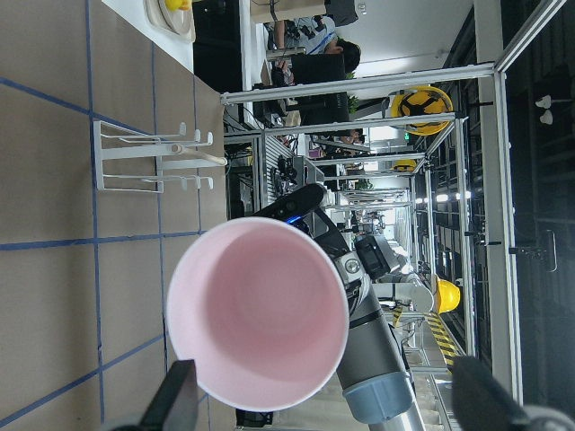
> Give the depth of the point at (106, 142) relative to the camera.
817 mm.
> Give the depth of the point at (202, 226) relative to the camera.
1257 mm.
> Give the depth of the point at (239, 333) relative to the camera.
236 mm.
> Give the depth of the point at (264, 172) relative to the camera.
2059 mm.
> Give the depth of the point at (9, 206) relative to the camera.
595 mm.
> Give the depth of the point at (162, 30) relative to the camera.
1200 mm.
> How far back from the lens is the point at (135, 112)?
923 mm.
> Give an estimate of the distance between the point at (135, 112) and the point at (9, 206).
398 mm.
